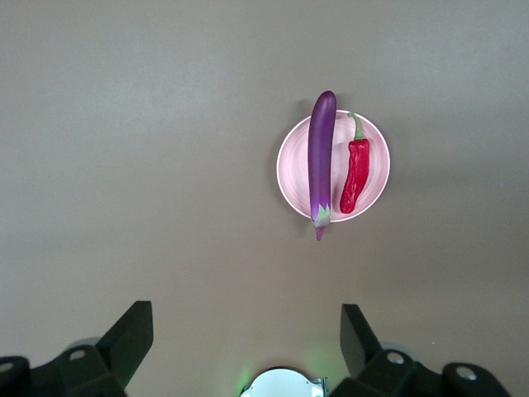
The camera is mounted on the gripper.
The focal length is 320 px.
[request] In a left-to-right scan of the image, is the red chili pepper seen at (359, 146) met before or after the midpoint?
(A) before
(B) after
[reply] (B)
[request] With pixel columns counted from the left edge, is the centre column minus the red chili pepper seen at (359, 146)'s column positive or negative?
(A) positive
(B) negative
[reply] (B)
